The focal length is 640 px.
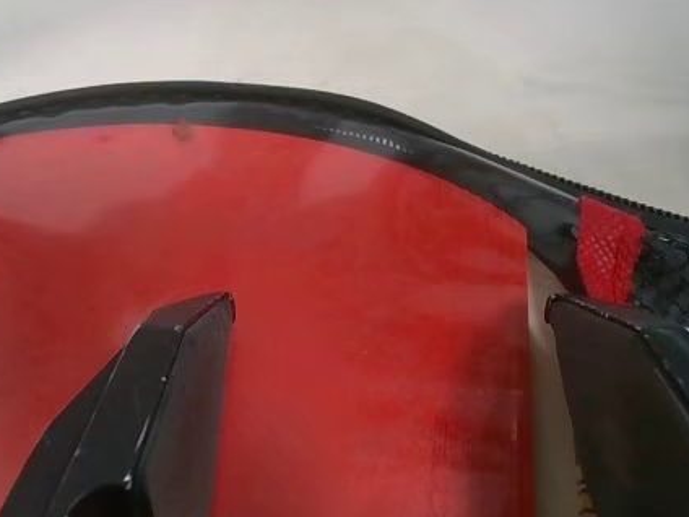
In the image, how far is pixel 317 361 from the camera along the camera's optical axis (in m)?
0.106

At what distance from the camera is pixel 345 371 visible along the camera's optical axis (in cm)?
10.5

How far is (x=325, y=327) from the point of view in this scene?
111 mm

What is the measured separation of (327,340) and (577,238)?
0.049m

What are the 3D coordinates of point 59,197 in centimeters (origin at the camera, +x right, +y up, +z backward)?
(-6.3, 1.3, -13.8)

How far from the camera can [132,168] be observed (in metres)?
0.143

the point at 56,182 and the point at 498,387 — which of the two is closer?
the point at 498,387

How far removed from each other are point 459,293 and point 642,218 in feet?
0.118

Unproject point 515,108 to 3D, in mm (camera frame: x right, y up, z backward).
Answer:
(51, 45, -191)

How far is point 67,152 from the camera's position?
0.148 meters

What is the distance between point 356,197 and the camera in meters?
0.131

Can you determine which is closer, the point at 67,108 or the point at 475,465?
the point at 475,465

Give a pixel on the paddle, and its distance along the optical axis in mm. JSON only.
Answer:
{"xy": [374, 356], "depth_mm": 107}

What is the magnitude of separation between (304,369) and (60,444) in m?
0.048

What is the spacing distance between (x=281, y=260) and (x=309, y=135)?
3.7 cm

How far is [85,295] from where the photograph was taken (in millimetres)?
119

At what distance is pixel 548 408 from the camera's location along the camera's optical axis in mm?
101

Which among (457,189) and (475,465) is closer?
(475,465)
